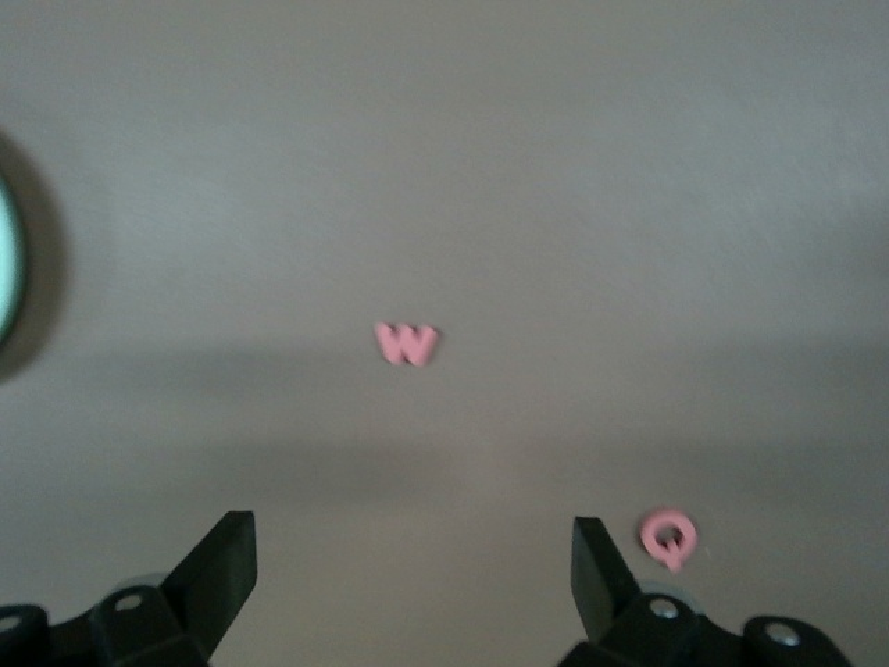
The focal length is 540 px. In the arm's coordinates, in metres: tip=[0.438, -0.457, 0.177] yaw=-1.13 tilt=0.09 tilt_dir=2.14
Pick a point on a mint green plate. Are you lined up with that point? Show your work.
Mint green plate: at (10, 229)
Going straight down, the gripper lands at: (457, 407)
Gap right in the picture: about -0.276 m
Gap up in the picture: about 0.119 m
Picture right, in the arm's axes = (cos(yaw), sin(yaw)) = (cos(-1.13), sin(-1.13)) = (0.427, -0.904)
Picture up, in the arm's axes = (-sin(yaw), cos(yaw)) = (0.904, 0.427)
Move = gap right * picture right + gap up * picture up = -0.276 * (0.427, -0.904) + 0.119 * (0.904, 0.427) = (-0.010, 0.300) m
New position = tip + move = (0.438, -0.457) + (-0.010, 0.300) = (0.428, -0.157) m
Length of the move = sqrt((-0.010)^2 + 0.300^2) = 0.300 m
Lined up (within 0.02 m)? 0.300 >= 0.02, so no
